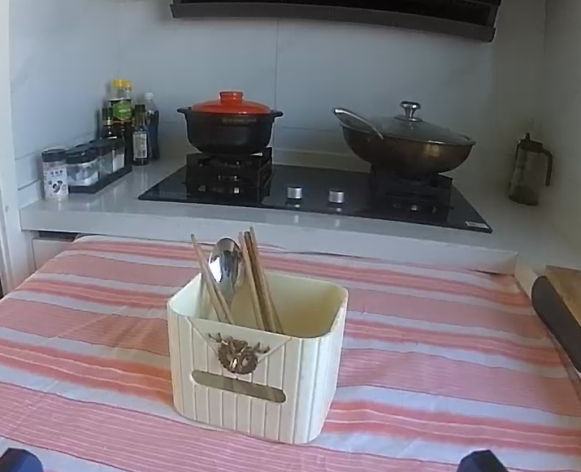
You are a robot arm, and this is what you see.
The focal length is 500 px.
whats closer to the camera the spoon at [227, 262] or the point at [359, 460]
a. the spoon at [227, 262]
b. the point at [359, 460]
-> b
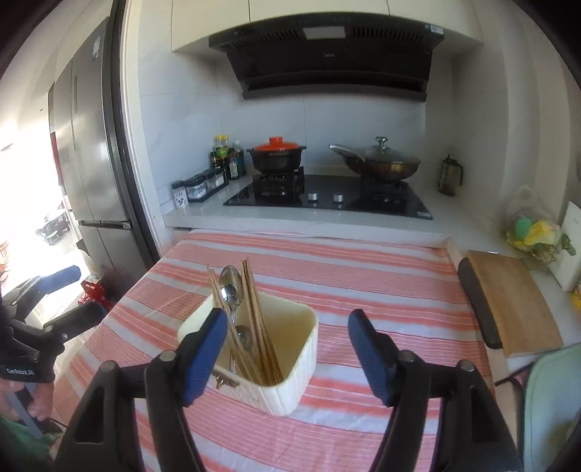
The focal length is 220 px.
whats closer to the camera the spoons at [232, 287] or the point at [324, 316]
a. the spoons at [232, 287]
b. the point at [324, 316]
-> a
